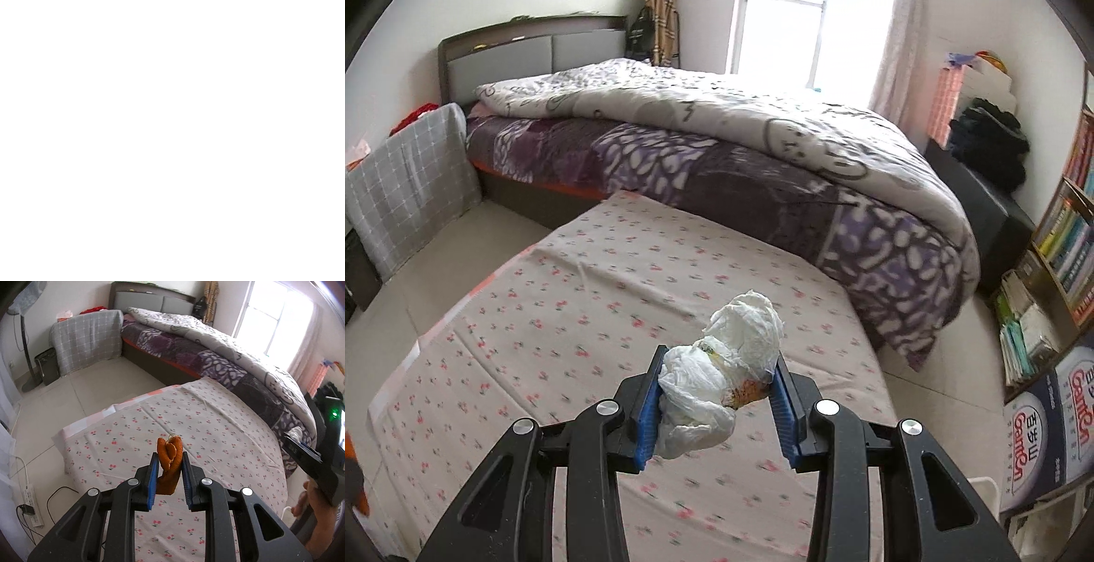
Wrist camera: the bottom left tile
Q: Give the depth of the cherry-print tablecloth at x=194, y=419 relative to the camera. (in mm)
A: 408 mm.
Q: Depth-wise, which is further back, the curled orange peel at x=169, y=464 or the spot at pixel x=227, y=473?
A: The spot at pixel x=227, y=473.
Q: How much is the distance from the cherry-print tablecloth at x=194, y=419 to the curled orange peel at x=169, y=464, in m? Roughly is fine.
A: 0.32 m.
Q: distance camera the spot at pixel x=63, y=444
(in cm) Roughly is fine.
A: 28 cm.
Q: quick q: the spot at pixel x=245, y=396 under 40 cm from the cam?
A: No.
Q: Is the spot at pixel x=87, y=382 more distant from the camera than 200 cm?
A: No.
